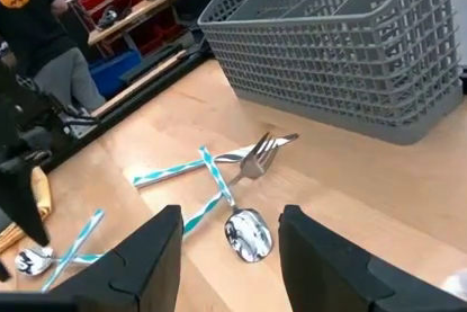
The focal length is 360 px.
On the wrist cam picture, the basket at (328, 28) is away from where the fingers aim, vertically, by 4.9 centimeters up.
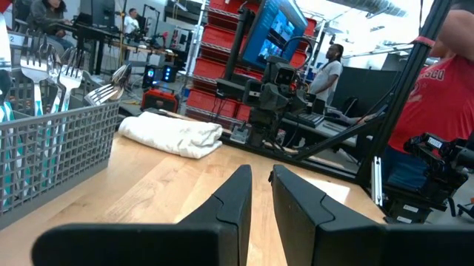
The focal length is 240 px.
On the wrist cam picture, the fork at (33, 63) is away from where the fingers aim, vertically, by 3.6 centimeters up.
